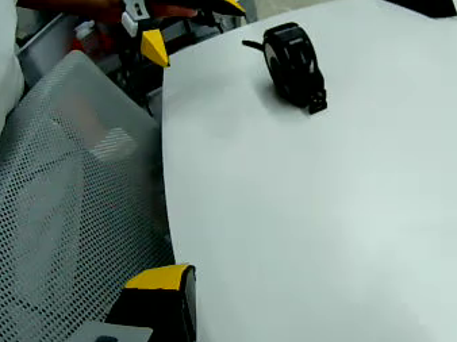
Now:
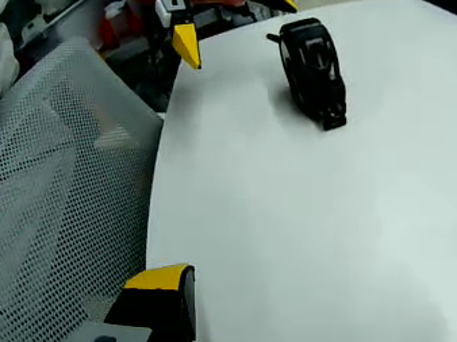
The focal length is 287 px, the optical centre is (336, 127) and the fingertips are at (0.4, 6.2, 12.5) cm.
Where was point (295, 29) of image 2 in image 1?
[278, 32]
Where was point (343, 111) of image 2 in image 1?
[324, 97]
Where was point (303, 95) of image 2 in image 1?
[288, 87]
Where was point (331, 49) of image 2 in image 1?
[310, 47]
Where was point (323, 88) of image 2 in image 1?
[305, 80]
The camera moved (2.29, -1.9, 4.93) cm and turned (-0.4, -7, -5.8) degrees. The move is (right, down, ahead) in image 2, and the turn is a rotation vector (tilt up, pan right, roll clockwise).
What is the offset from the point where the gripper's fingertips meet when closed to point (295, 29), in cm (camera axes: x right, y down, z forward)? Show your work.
In image 1: (278, 32)
Lens distortion: small
Without the rotation = (278, 32) rotated by (0.4, 7, 5.8) degrees = (323, 28)
Disparity in x = 323 - 295 = 28 px
Pixels from centre = 323 - 336 = -13 px
Depth = (focal length * move right - pixels from centre * move ahead) / disparity = (287 * 2.29 - (-13) * 4.93) / 28 = (657.23 - (-64.09)) / 28 = 721.32 / 28 = 25.8 cm
Right of the camera ≈ -3.9 cm
Down from the camera ≈ -9.3 cm
Offset = (right, down, depth) - fingertips = (-3.9, -9.3, 25.8) - (0.4, 6.2, 12.5) = (-4.3, -15.5, 13.3) cm
Between the fingers? no
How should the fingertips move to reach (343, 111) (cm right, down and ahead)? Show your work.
In image 1: (324, 97)
Lens distortion: small
Without the rotation = (324, 97) rotated by (0.4, 7, 5.8) degrees = (362, 96)
Disparity in x = 362 - 343 = 19 px
Pixels from centre = 362 - 336 = 26 px
Depth = (focal length * move right - pixels from centre * move ahead) / disparity = (287 * 2.29 - 26 * 4.93) / 19 = (657.23 - 128.18) / 19 = 529.05 / 19 = 27.8 cm
Right of the camera = (x - centre x) * depth / focal length = (343 - 336) * 27.8 / 287 = 0.7 cm
Down from the camera = (y - centre y) * depth / focal length = (111 - 127) * 27.8 / 287 = -1.5 cm
Offset = (right, down, depth) - fingertips = (0.7, -1.5, 27.8) - (0.4, 6.2, 12.5) = (0.3, -7.7, 15.3) cm
Between the fingers? no
